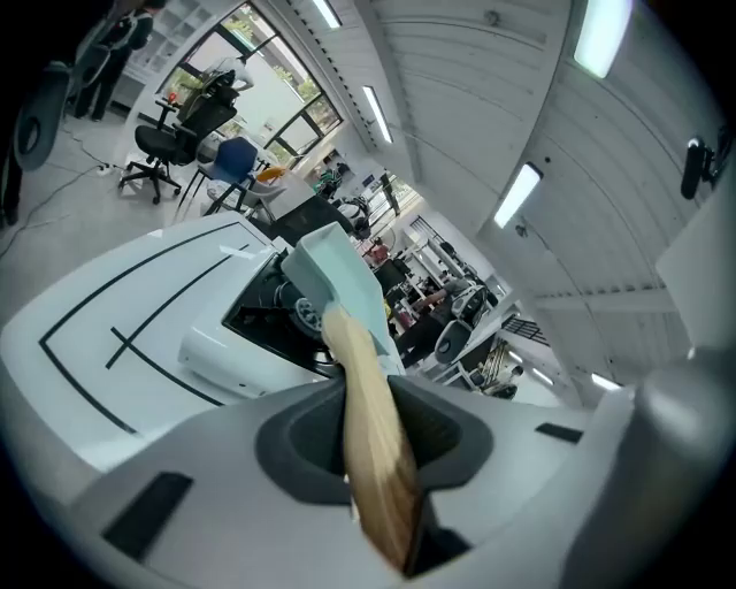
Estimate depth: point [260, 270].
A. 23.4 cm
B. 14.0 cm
A

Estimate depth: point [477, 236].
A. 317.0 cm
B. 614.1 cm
A

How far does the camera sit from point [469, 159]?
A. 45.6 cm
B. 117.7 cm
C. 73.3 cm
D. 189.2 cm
D

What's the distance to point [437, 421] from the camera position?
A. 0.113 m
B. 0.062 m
B

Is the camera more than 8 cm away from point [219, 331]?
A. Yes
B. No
A

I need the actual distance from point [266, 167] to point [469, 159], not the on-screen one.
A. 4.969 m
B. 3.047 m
B

